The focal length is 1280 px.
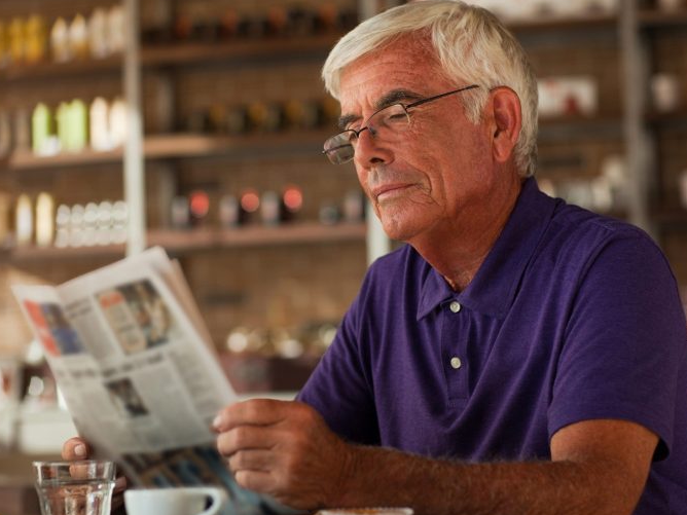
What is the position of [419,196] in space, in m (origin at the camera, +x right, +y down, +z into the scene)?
(0.11, -0.09, 1.84)

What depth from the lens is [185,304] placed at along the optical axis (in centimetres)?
135

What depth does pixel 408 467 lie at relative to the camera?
52.1 inches

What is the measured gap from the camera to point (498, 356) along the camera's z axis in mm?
1683

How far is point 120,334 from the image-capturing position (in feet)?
4.54

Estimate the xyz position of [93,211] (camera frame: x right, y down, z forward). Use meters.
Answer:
(-1.15, -0.21, 5.89)

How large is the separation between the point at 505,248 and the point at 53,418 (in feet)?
13.3

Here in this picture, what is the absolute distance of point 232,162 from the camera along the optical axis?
232 inches

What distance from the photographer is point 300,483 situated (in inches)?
50.1

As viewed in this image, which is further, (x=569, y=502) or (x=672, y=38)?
(x=672, y=38)

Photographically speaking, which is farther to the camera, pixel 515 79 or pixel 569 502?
pixel 515 79

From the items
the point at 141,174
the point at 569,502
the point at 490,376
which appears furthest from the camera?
the point at 141,174

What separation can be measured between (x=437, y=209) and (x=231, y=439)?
26.7 inches

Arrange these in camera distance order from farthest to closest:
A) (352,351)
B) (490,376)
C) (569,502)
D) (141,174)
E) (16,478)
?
(141,174)
(16,478)
(352,351)
(490,376)
(569,502)

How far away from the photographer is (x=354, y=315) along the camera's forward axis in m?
2.01

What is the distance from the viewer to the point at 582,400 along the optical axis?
4.78 feet

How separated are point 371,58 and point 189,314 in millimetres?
648

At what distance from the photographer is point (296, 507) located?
51.8 inches

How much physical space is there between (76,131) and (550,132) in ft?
7.04

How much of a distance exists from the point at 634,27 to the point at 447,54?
135 inches

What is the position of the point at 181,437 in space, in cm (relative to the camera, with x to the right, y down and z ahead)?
(-18, 19, 139)

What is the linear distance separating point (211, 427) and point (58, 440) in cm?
430

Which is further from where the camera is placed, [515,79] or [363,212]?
[363,212]
